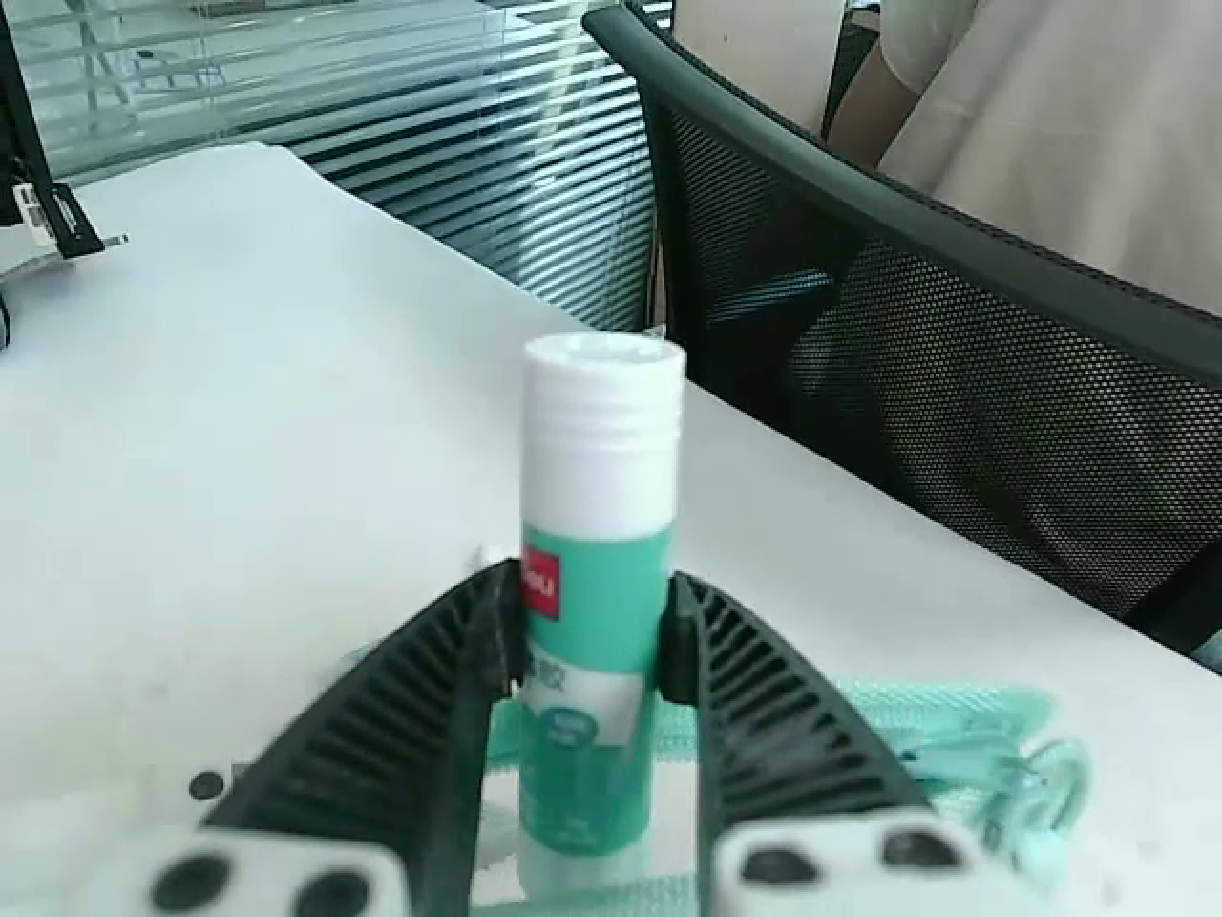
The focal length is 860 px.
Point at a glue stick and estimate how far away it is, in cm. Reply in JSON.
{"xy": [604, 392], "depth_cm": 11.7}
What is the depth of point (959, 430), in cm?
46.1
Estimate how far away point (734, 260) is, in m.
0.526
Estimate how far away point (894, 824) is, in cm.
8.3
